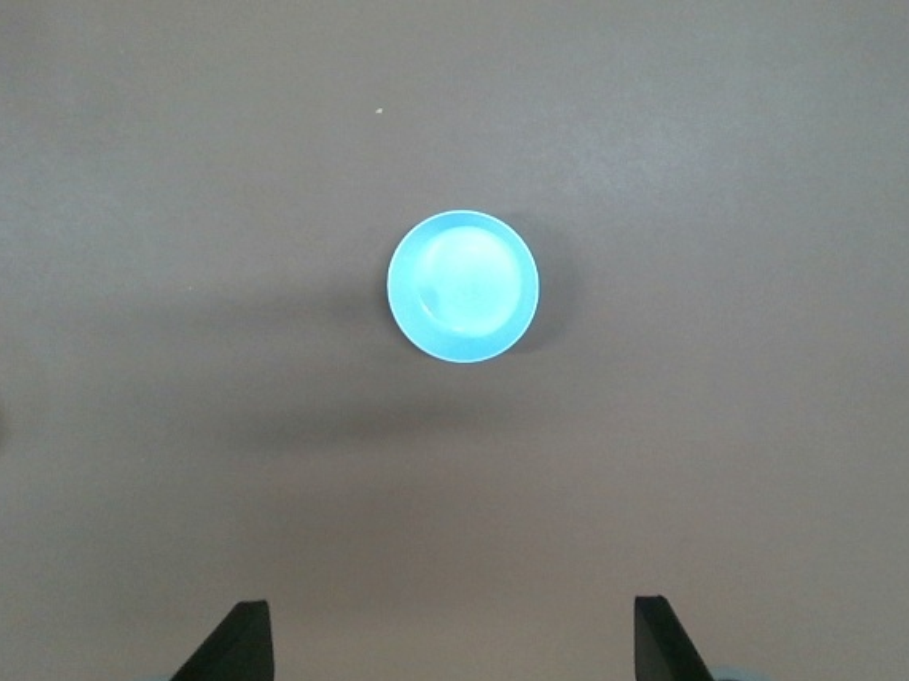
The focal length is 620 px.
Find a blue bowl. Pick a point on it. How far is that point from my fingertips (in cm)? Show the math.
Where the fingertips would meet: at (453, 608), depth ≈ 16.4 cm
Blue bowl: at (460, 287), depth ≈ 52.7 cm
Forward = object depth - fingertip depth = 52.7 - 16.4 = 36.3 cm
Right of the fingertips ≈ -1.8 cm
Down from the fingertips ≈ -14.3 cm
Total distance = sqrt(forward^2 + right^2 + down^2) = sqrt(36.3^2 + (-1.8)^2 + (-14.3)^2) = 39.1 cm
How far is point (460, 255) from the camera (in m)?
0.520
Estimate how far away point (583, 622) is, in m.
0.613
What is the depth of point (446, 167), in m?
0.504
